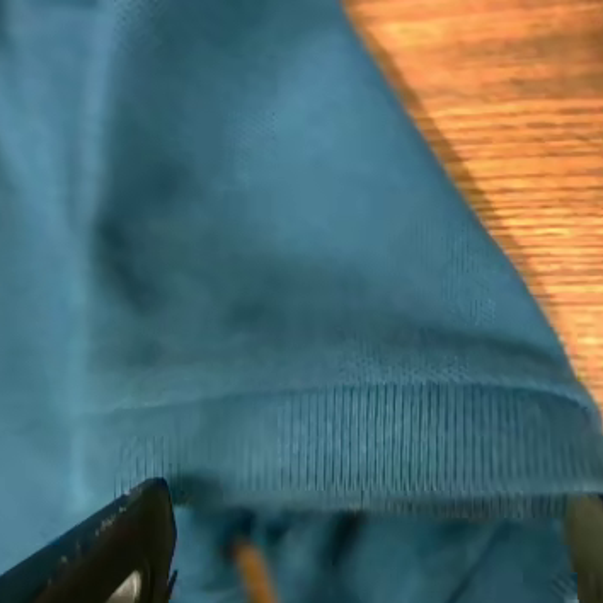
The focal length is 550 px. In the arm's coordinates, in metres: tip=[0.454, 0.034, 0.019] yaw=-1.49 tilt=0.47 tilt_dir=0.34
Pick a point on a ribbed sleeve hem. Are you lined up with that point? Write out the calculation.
Ribbed sleeve hem: at (355, 447)
Going straight down, the gripper lands at: (389, 487)
Error right in the picture ≈ -0.006 m
Error up in the picture ≈ 0.007 m
Picture right, in the arm's axes = (cos(yaw), sin(yaw)) = (cos(-1.49), sin(-1.49)) = (0.081, -0.997)
Picture up, in the arm's axes = (-sin(yaw), cos(yaw)) = (0.997, 0.081)
Move = error right × picture right + error up × picture up = -0.006 × (0.081, -0.997) + 0.007 × (0.997, 0.081) = (0.006, 0.007) m
Goal = tip + move = (0.454, 0.034) + (0.006, 0.007) = (0.460, 0.041) m
Length of the move = √(0.006² + 0.007²) = 0.009 m
Lined up (within 0.02 m)? 0.009 < 0.02, so yes
